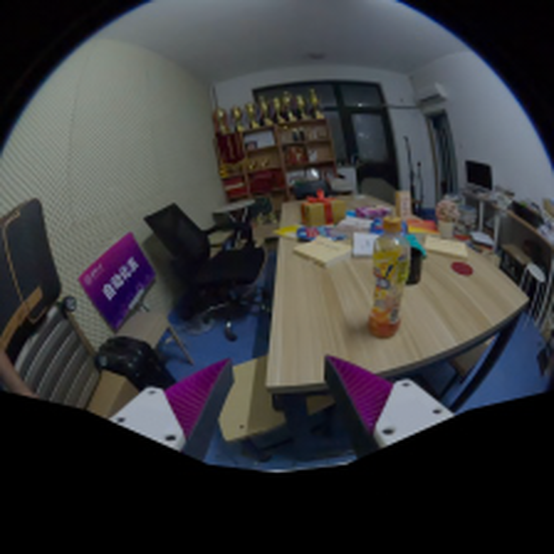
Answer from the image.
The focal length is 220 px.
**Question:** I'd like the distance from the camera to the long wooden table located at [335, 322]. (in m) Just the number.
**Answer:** 0.453

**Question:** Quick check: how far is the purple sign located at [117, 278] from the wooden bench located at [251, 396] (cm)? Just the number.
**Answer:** 108.8

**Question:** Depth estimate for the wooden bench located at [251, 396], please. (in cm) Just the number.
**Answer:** 69.2

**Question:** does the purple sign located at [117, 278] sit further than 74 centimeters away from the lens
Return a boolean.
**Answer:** true

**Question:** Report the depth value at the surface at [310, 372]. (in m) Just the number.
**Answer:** 0.353

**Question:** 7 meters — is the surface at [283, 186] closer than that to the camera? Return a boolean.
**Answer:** true

